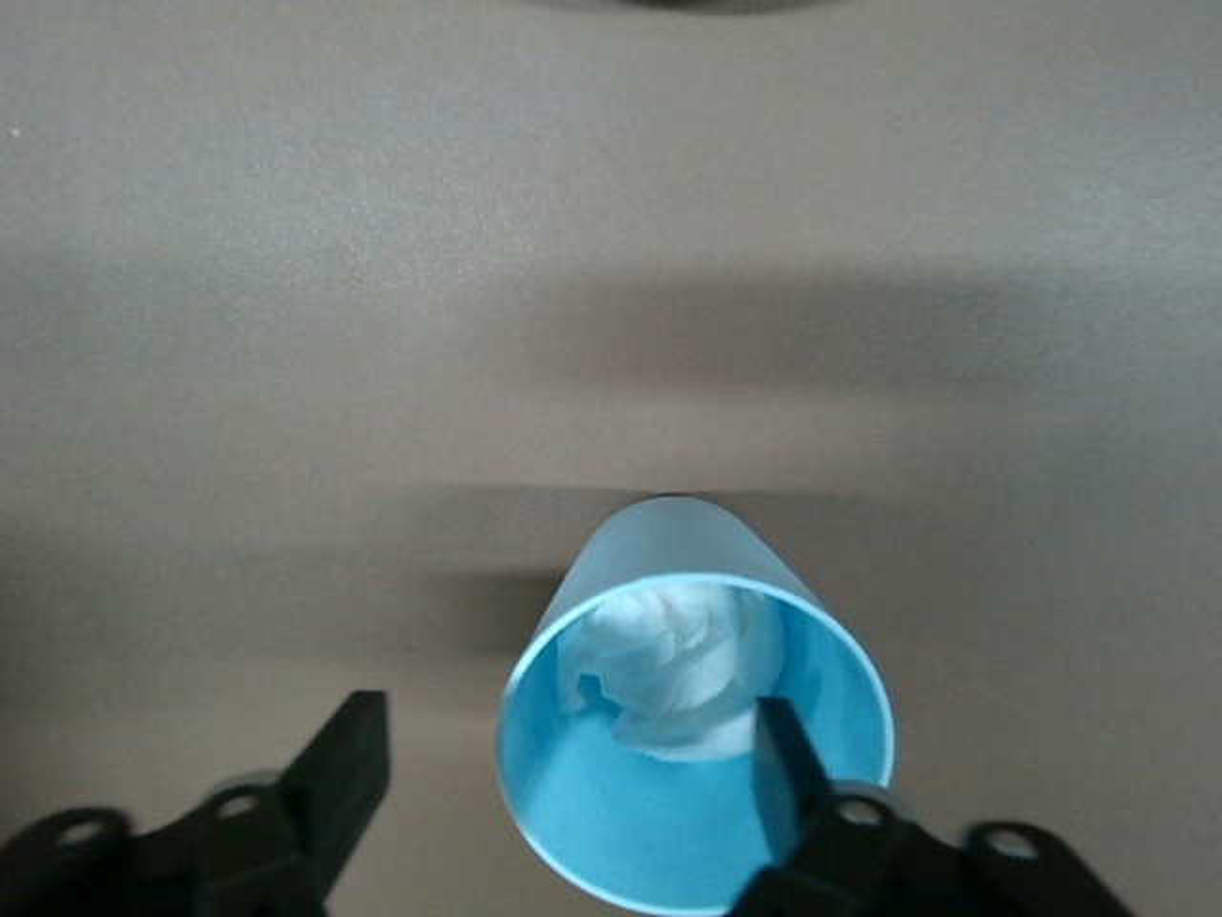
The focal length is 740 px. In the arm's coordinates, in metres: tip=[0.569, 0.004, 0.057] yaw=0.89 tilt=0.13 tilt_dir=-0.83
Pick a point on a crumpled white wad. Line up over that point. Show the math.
Crumpled white wad: pixel (669, 669)
Spot straight below the gripper: (580, 670)
Error right in the image ≈ 0.023 m
Error up in the image ≈ 0.000 m
Image right, in the arm's axes = (cos(yaw), sin(yaw)) = (cos(0.89), sin(0.89)) = (0.629, 0.777)
Image up, in the arm's axes = (-sin(yaw), cos(yaw)) = (-0.777, 0.629)
Move = error right * image right + error up * image up = 0.023 * (0.629, 0.777) + 0.000 * (-0.777, 0.629) = (0.014, 0.018) m
Goal = tip + move = (0.569, 0.004) + (0.014, 0.018) = (0.583, 0.022) m
Distance to move = sqrt(0.014^2 + 0.018^2) = 0.023 m
Already lined up (within 0.02 m)? 0.023 >= 0.02, so no
